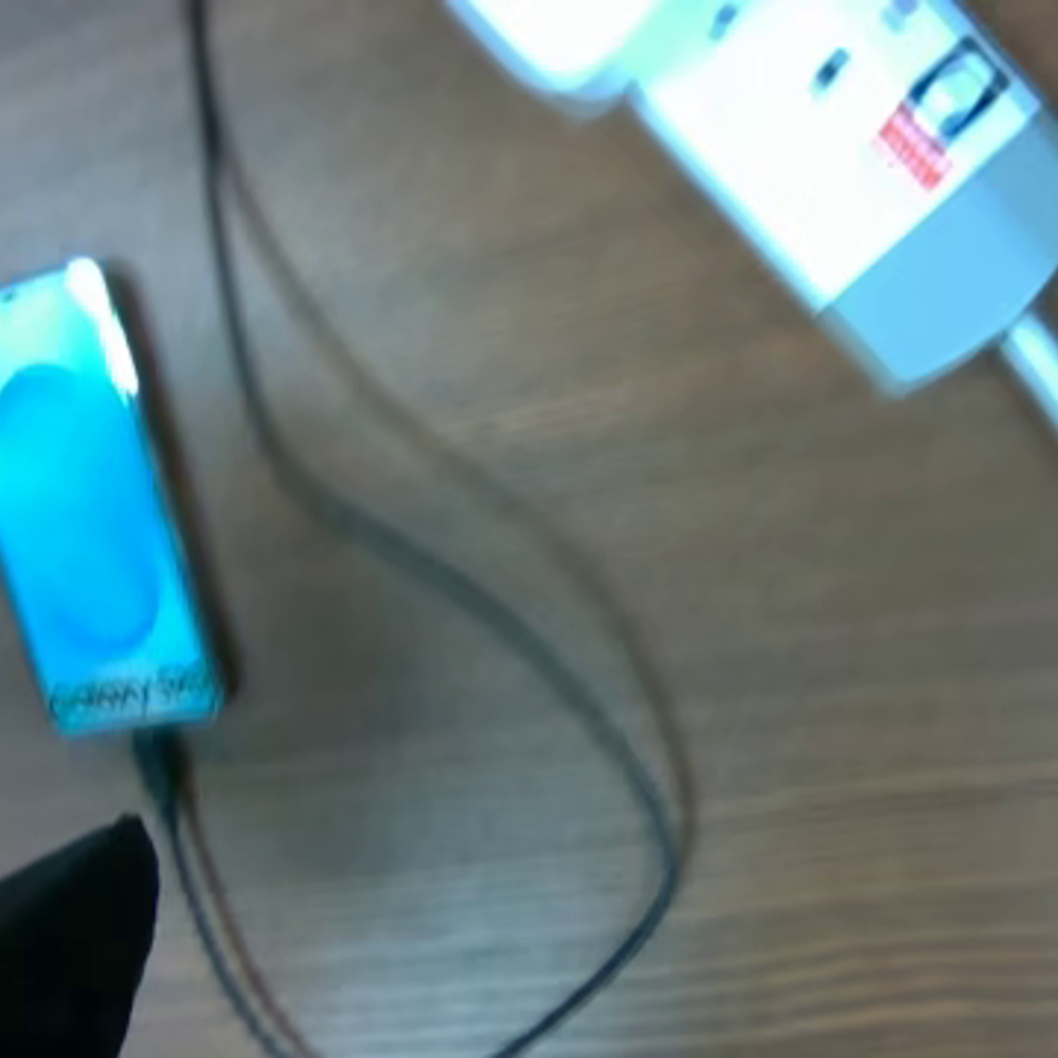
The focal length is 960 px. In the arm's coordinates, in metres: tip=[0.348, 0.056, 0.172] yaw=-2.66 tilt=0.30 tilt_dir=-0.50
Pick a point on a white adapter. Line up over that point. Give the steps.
White adapter: pixel (868, 136)
Where the gripper would land: (726, 540)
Error right in the image ≈ 0.033 m
Error up in the image ≈ 0.101 m
Image right, in the arm's axes = (cos(yaw), sin(yaw)) = (cos(-2.66), sin(-2.66)) = (-0.886, -0.463)
Image up, in the arm's axes = (-sin(yaw), cos(yaw)) = (0.463, -0.886)
Move = error right × image right + error up × image up = 0.033 × (-0.886, -0.463) + 0.101 × (0.463, -0.886) = (0.018, -0.105) m
Target = tip + move = (0.348, 0.056) + (0.018, -0.105) = (0.366, -0.049) m
Length of the move = √(0.018² + (-0.105)²) = 0.107 m
Already lined up (within 0.02 m)? 0.107 ≥ 0.02, so no
